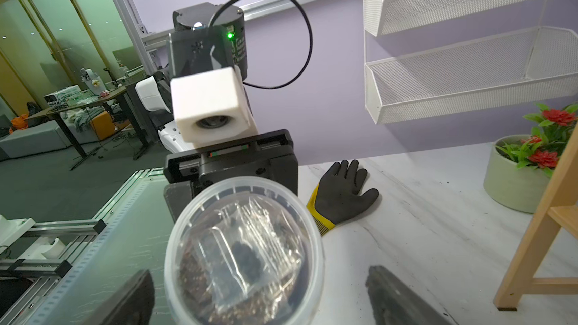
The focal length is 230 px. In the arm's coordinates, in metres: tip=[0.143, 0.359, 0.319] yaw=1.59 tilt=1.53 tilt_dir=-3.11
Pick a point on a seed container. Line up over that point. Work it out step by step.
Seed container: pixel (243, 268)
Going straight down, the gripper lands at: (259, 280)
Gap right in the picture: about -0.007 m
Gap up in the picture: about 0.003 m
Picture right, in the arm's axes = (cos(yaw), sin(yaw)) = (cos(1.59), sin(1.59)) = (-0.019, 1.000)
Picture up, in the arm's axes = (-sin(yaw), cos(yaw)) = (-1.000, -0.019)
Move = gap right * picture right + gap up * picture up = -0.007 * (-0.019, 1.000) + 0.003 * (-1.000, -0.019) = (-0.003, -0.007) m
Goal = tip + move = (0.143, 0.359) + (-0.003, -0.007) = (0.140, 0.352) m
Length of the move = sqrt((-0.003)^2 + (-0.007)^2) = 0.008 m
Already lined up (within 0.02 m)? 0.008 < 0.02, so yes
